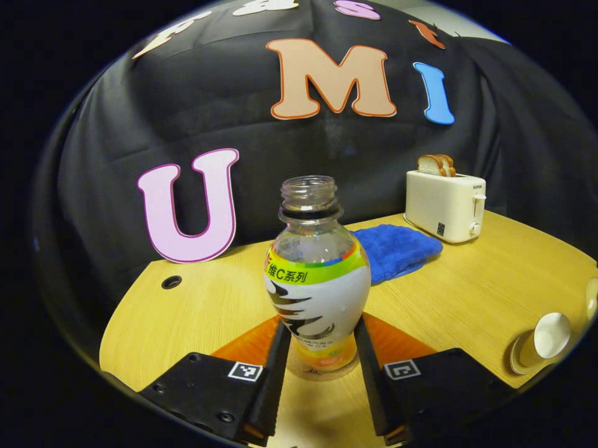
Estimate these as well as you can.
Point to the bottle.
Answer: (317, 280)
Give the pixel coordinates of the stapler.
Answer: Not visible.
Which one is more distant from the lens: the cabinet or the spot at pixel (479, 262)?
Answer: Not in frame.
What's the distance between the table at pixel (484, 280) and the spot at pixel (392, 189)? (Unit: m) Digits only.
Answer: 0.397
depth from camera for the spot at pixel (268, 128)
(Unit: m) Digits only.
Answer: 0.399
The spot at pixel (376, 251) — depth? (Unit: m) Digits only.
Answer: 0.322
